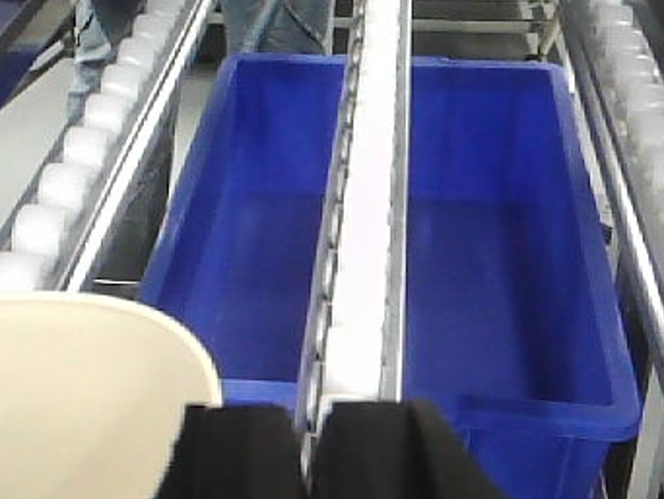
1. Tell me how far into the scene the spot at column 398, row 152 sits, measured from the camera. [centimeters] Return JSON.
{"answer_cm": 49.8}
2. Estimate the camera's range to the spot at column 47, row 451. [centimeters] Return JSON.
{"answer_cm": 26.5}
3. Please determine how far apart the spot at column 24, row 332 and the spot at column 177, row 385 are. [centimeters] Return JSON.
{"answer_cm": 4.6}
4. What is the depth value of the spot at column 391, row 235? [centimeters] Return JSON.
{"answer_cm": 43.4}
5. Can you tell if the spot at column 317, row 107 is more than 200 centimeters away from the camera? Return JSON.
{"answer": false}
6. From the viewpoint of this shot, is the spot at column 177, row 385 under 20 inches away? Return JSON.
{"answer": true}
